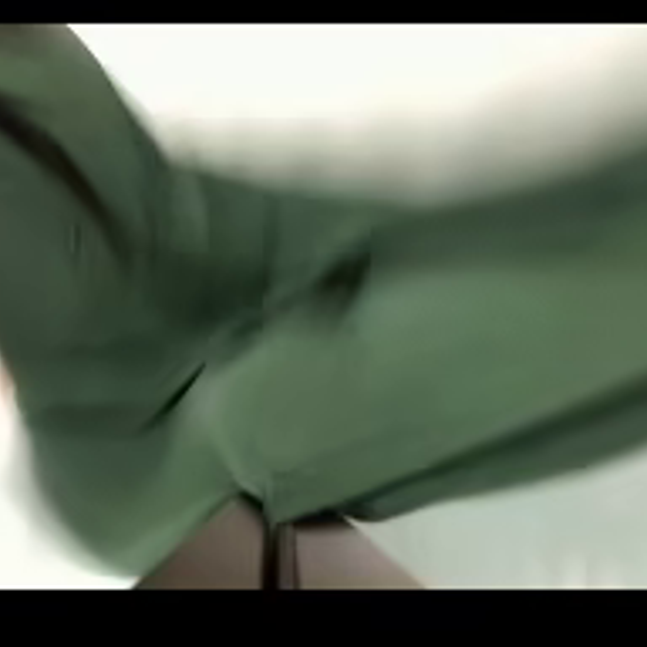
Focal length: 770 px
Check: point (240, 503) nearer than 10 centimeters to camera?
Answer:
No.
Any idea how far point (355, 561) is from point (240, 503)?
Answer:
3.8 centimeters.
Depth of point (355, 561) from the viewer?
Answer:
14.1 centimeters.
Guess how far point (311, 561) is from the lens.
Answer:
14.3 centimeters.
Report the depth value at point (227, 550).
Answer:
14.4 centimeters.
